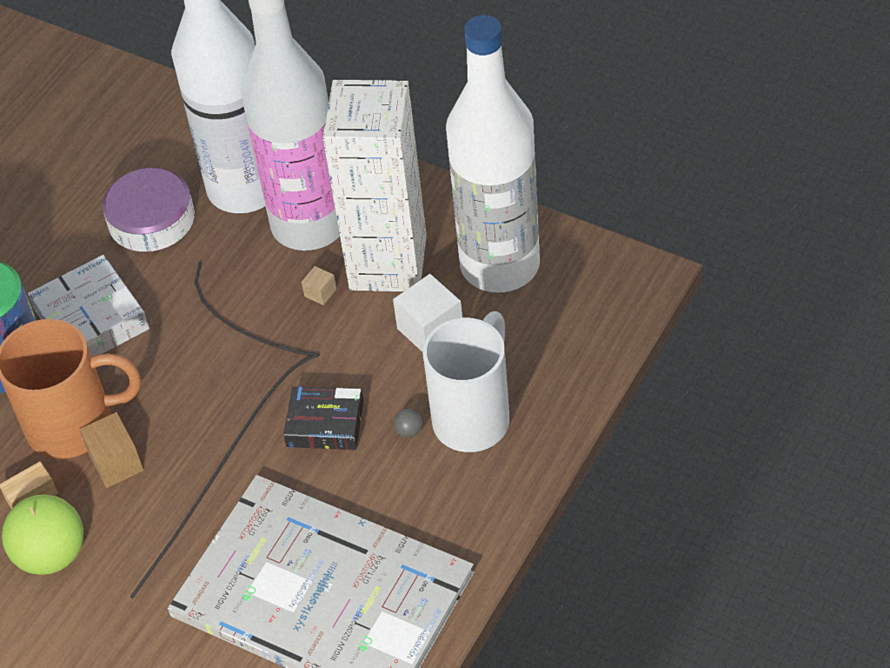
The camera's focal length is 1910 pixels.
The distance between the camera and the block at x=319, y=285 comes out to 5.8 feet.
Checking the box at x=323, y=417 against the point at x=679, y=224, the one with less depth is the box at x=323, y=417.
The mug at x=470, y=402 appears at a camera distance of 5.3 feet.
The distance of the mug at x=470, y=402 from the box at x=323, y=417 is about 0.5 feet.
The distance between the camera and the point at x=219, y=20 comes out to 5.6 feet.
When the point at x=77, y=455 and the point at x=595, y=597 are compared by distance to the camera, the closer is the point at x=77, y=455.
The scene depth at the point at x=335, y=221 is 6.0 feet.
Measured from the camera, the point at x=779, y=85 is 10.1 feet away.
